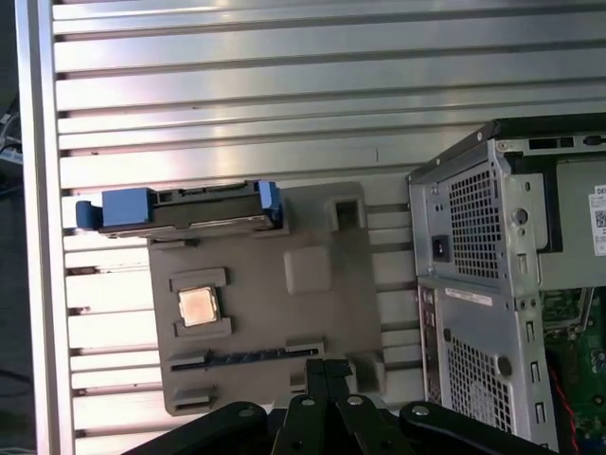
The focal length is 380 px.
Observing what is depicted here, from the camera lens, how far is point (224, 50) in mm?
384

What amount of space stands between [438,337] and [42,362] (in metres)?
0.379

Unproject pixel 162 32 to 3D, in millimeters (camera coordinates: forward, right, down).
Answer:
(384, -144, -207)

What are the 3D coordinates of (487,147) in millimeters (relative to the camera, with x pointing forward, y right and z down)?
(228, 114, -52)

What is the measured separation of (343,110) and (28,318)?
4.166 feet

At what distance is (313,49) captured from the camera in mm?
386

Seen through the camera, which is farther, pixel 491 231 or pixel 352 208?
pixel 352 208

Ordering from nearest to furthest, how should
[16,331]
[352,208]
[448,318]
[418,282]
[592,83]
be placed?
[448,318], [352,208], [418,282], [592,83], [16,331]

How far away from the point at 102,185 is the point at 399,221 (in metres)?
0.302

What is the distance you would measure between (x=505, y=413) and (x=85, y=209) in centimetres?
27.4

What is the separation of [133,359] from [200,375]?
0.231 ft

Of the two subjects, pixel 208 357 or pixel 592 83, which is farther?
pixel 592 83

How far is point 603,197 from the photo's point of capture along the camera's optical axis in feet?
0.737

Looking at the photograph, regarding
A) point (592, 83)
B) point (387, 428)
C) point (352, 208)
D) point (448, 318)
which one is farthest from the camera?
point (592, 83)

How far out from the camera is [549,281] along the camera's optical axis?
22.2cm

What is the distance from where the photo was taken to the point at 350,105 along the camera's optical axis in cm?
38.5

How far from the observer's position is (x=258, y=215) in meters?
0.223

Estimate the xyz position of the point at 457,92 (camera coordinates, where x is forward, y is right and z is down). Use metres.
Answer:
(0.389, 0.163, -0.147)

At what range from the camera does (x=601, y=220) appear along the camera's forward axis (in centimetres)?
22.4

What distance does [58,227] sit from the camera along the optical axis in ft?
1.226

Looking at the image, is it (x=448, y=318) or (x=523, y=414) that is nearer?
(x=523, y=414)

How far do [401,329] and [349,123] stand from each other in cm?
21.5

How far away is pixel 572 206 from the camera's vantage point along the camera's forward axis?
22.4 cm
